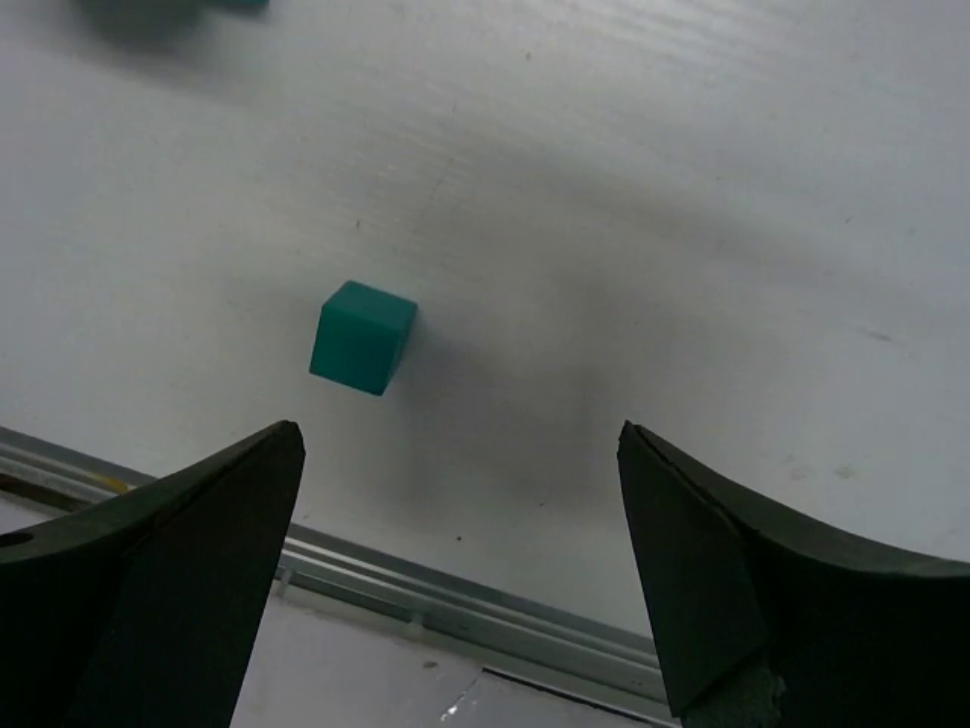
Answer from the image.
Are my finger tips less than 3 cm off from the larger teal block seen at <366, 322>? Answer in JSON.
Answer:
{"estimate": false}
